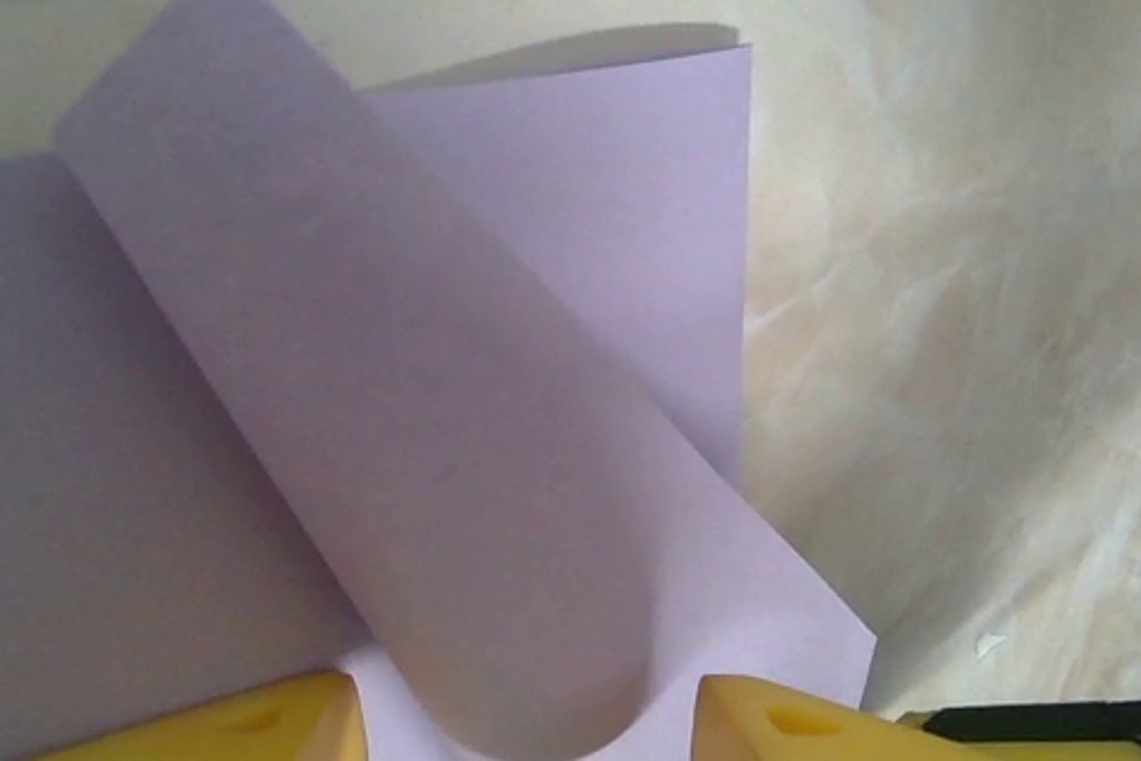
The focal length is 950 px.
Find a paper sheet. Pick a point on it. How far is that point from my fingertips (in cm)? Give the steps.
Where the fingertips would meet: pixel (521, 719), depth ≈ 9.4 cm
Paper sheet: pixel (547, 559), depth ≈ 10.4 cm
Ahead = object depth - fingertip depth = 10.4 - 9.4 = 1.0 cm
Right of the fingertips ≈ 0.3 cm
Down from the fingertips ≈ -1.4 cm
Distance = sqrt(ahead^2 + right^2 + down^2) = sqrt(1.0^2 + 0.3^2 + (-1.4)^2) = 1.7 cm
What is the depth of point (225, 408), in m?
0.076
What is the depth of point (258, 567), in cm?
8.3
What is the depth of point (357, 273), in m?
0.080
